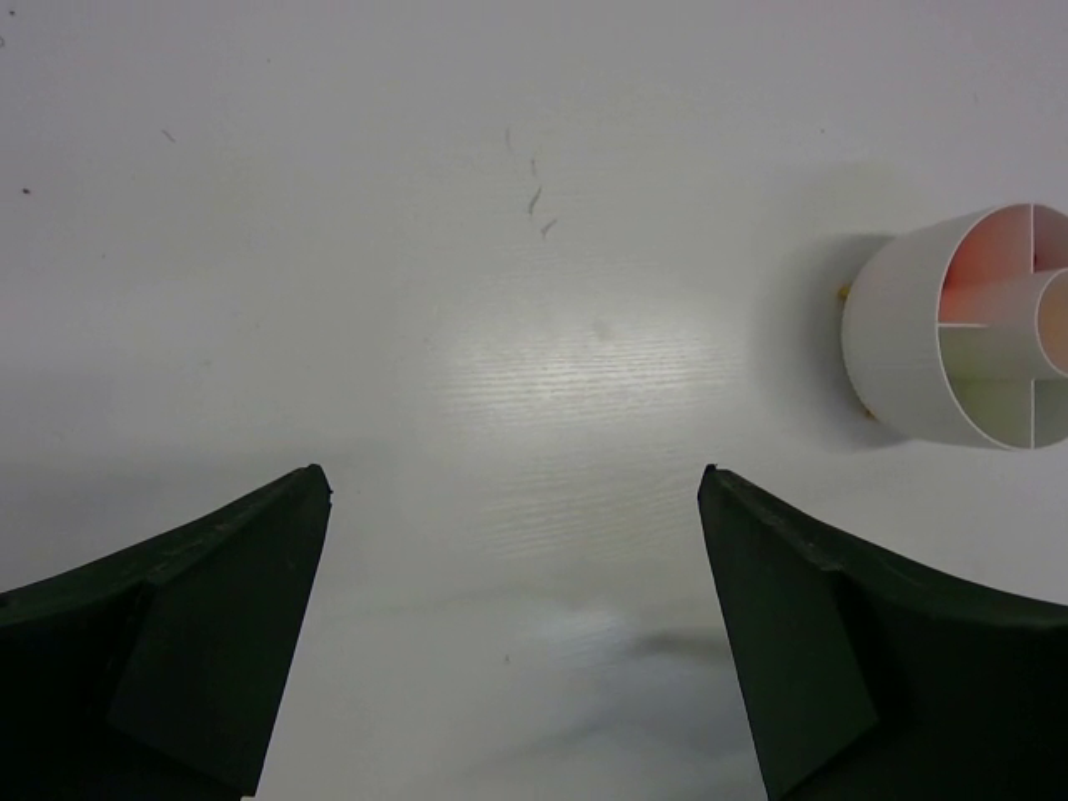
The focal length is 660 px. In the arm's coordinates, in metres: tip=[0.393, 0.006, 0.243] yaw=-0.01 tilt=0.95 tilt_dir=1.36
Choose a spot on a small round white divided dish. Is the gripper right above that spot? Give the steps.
Small round white divided dish: pixel (955, 324)
Spot straight below the gripper: (417, 456)
Gap right in the image ≈ 0.288 m
Gap up in the image ≈ 0.070 m
Image right, in the arm's axes = (cos(yaw), sin(yaw)) = (cos(-0.01), sin(-0.01)) = (1.000, -0.010)
Image up, in the arm's axes = (-sin(yaw), cos(yaw)) = (0.010, 1.000)
Move = gap right · image right + gap up · image up = 0.288 · (1.000, -0.010) + 0.070 · (0.010, 1.000) = (0.289, 0.067) m
Target = tip + move = (0.393, 0.006) + (0.289, 0.067) = (0.682, 0.073) m
Distance to move = √(0.289² + 0.067²) = 0.297 m
Lined up (within 0.02 m)? 0.297 ≥ 0.02, so no
